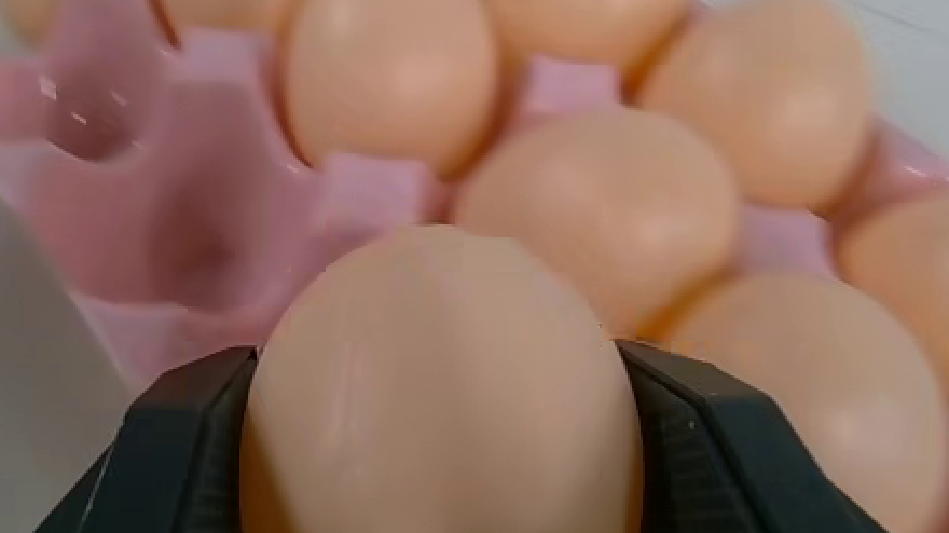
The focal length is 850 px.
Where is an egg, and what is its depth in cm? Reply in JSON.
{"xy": [445, 495], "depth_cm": 7.4}
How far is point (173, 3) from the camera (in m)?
0.168
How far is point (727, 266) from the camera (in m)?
0.131
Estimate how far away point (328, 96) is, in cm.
14.5
